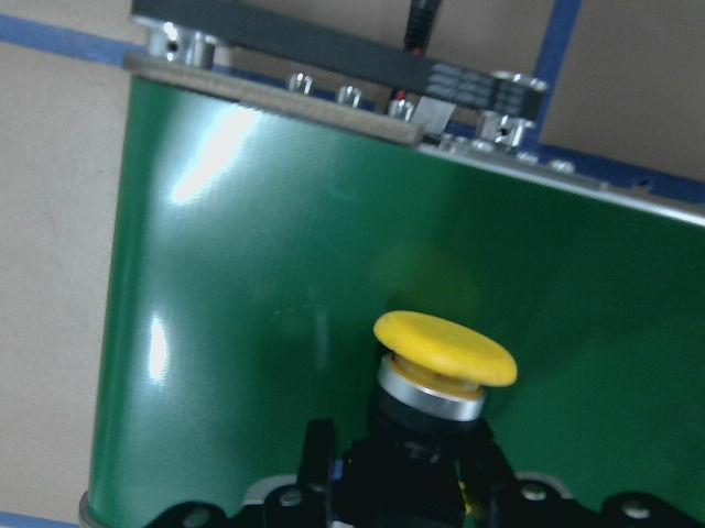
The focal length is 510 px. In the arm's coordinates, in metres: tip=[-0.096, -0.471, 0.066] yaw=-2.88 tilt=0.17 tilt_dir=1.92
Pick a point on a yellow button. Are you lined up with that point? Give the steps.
Yellow button: pixel (444, 347)
Where the gripper would land: (393, 439)
Error right in the image: about 0.012 m
Error up in the image: about 0.041 m
Image right, in the arm's axes = (cos(yaw), sin(yaw)) = (cos(-2.88), sin(-2.88)) = (-0.966, -0.259)
Image up, in the arm's axes = (-sin(yaw), cos(yaw)) = (0.259, -0.966)
Move = error right * image right + error up * image up = 0.012 * (-0.966, -0.259) + 0.041 * (0.259, -0.966) = (-0.001, -0.043) m
New position = tip + move = (-0.096, -0.471) + (-0.001, -0.043) = (-0.097, -0.514) m
Length of the move = sqrt((-0.001)^2 + (-0.043)^2) = 0.043 m
Lined up (within 0.02 m)? 0.043 >= 0.02, so no
